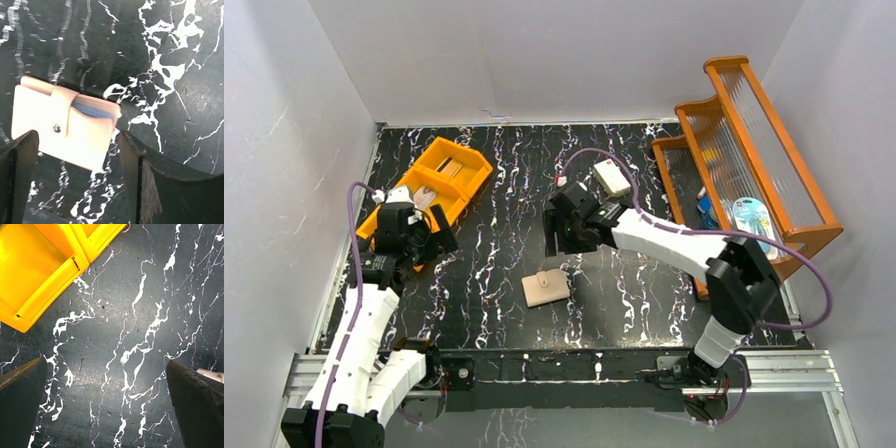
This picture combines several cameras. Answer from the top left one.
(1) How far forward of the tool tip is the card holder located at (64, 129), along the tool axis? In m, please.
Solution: Along where the gripper points, the separation between its tips and the card holder located at (64, 129) is 0.033 m.
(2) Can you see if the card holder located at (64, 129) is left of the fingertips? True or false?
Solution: true
